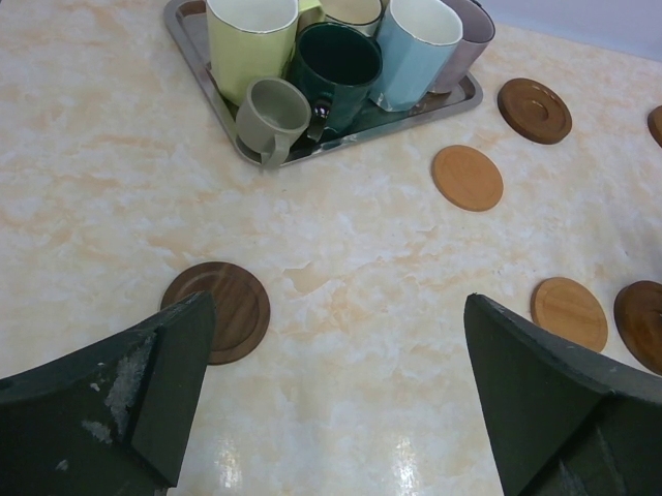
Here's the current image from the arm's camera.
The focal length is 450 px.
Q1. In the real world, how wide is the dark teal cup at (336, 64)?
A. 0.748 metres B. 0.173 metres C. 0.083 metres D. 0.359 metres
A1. C

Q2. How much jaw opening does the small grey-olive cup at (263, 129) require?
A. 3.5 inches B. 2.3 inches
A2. B

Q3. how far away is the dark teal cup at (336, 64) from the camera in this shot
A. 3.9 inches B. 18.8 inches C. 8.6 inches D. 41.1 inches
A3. B

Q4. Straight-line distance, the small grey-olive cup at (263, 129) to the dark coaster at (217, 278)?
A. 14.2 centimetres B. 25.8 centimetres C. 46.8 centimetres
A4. A

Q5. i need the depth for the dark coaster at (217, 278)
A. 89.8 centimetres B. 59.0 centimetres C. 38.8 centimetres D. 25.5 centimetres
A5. C

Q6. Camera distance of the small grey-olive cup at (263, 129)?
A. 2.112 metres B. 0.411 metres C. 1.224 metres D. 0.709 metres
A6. B

